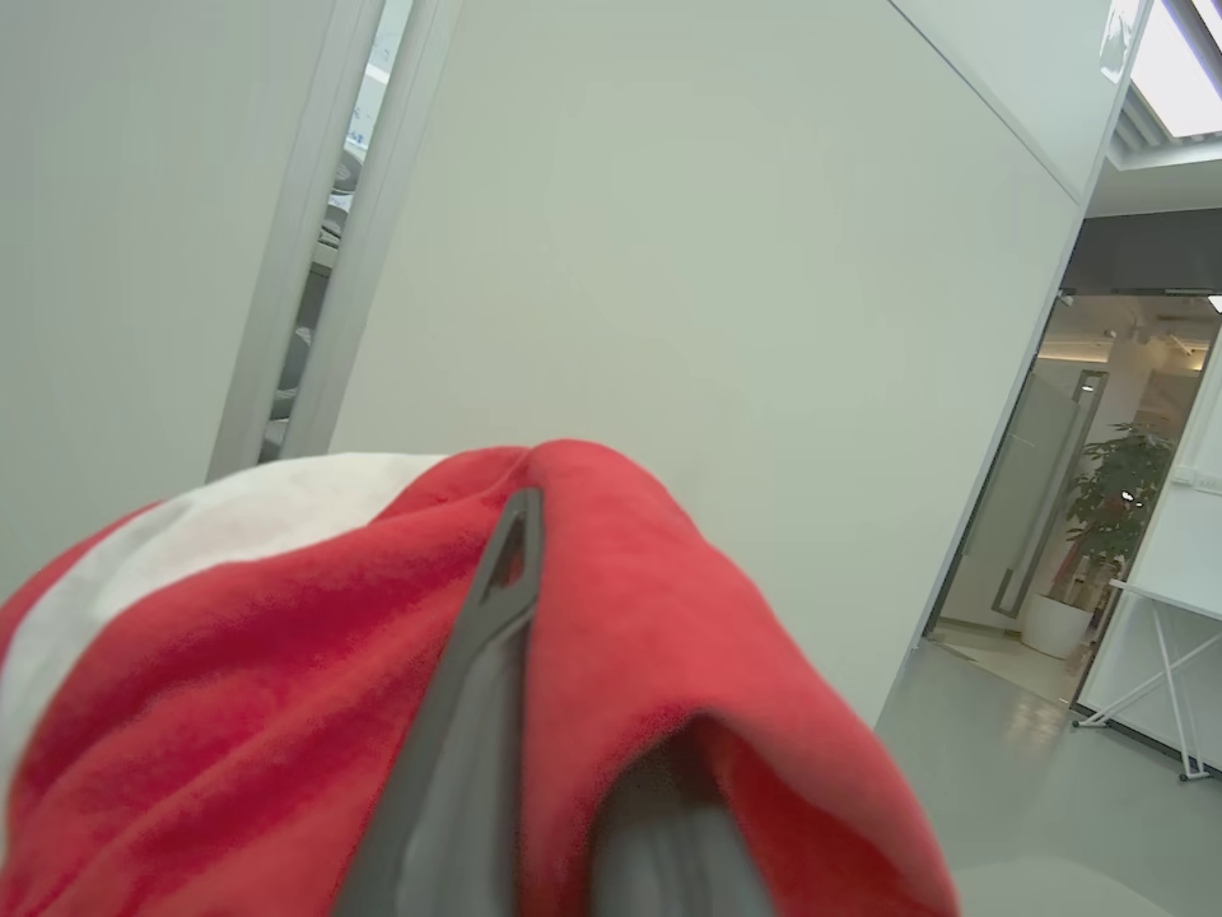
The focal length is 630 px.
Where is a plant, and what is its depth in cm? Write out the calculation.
Position in the image: (1115, 488)
Endpoints: (1076, 605), (1136, 425)
Size in the image = sqrt((1136 - 1076)^2 + (605 - 425)^2) = 190 px
Physical size ≈ 111.2 cm
Depth = focal length * physical size / size in the image = 630 * 111.2 / 190 = 368.7 cm
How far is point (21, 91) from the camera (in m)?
0.371
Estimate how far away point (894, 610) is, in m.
0.870
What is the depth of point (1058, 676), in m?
3.240
